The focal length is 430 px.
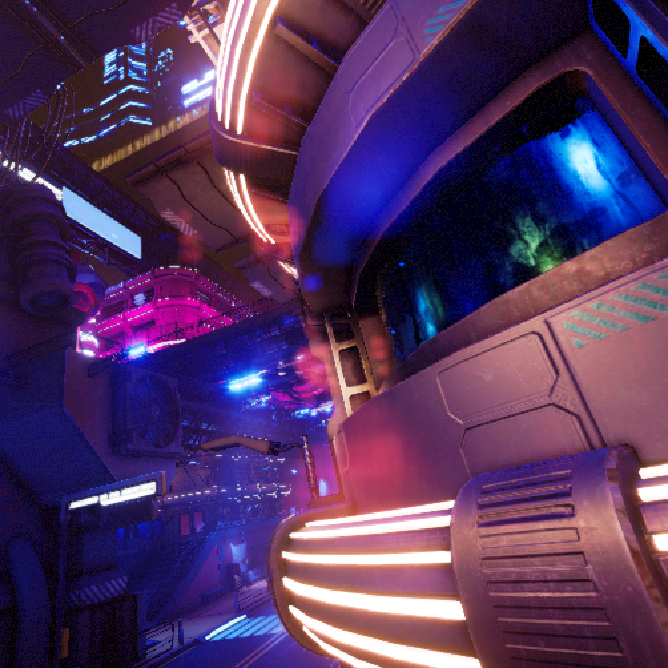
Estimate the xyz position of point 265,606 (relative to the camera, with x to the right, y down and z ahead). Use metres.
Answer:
(-4.62, 17.54, 28.72)

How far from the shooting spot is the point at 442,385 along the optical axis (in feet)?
7.43

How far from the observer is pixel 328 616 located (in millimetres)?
2297

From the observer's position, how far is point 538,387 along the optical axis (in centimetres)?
189

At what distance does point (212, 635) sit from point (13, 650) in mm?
9339

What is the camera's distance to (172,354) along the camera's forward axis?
35005 millimetres

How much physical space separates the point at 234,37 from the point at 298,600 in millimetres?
4618

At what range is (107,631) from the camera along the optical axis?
19050 mm

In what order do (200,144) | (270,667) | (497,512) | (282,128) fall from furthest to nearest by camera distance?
(270,667) > (200,144) > (282,128) > (497,512)

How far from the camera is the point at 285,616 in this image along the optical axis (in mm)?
2979

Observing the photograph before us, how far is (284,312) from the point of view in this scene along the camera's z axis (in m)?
32.4

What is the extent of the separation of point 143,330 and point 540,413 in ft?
178

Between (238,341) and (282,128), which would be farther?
(238,341)

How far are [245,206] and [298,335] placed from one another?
2784 centimetres

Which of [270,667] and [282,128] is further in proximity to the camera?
[270,667]

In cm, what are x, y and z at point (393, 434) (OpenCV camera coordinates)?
(34, 58, 262)

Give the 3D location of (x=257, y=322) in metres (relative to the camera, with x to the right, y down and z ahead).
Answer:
(-6.11, -1.00, 32.85)

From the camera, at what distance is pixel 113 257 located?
54218 millimetres

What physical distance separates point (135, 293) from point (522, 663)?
61229 mm

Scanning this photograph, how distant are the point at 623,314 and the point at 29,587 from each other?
78.3ft

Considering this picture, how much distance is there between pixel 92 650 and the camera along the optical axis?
1826 cm

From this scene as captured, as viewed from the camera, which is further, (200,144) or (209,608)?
(209,608)

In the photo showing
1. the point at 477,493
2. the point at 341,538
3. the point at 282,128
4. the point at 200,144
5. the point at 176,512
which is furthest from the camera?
the point at 176,512
